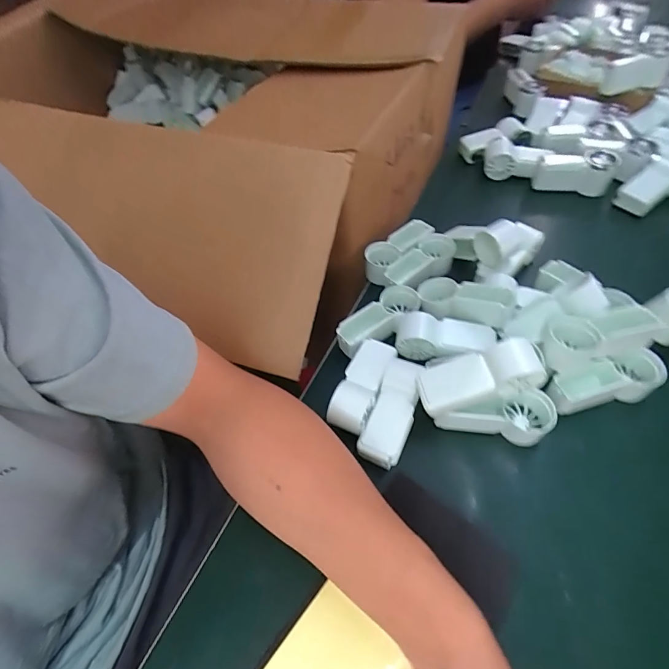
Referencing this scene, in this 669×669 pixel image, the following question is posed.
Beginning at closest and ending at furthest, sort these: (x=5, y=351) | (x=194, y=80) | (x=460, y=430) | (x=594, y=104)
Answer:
(x=5, y=351) < (x=460, y=430) < (x=594, y=104) < (x=194, y=80)

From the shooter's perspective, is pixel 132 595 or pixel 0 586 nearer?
pixel 0 586

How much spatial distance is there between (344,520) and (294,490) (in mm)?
38

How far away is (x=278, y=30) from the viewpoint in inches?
24.98

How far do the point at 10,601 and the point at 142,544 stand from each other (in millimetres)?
135

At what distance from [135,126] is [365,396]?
0.36 meters

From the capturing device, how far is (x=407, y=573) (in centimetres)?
23.6

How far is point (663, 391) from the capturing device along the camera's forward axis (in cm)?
35.7

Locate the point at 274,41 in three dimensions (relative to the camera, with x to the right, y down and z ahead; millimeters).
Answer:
(-99, -480, 654)

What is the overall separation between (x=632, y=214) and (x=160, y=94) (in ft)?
2.47

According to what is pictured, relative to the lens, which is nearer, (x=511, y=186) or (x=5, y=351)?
(x=5, y=351)

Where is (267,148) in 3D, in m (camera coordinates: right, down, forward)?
(-0.059, -0.165, 0.355)

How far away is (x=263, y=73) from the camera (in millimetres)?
574

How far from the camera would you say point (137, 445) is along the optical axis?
43.7 centimetres

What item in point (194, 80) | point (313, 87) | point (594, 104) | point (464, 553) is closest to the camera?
point (464, 553)

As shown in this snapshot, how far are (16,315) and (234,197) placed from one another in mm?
258

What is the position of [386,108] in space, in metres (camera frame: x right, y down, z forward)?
(0.057, -0.243, 0.430)

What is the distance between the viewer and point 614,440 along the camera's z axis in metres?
0.34

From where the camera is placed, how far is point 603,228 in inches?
21.46

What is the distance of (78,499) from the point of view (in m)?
0.29

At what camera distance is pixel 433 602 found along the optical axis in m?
0.22

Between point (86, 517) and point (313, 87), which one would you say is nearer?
point (86, 517)

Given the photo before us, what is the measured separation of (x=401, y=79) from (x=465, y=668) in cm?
50.7
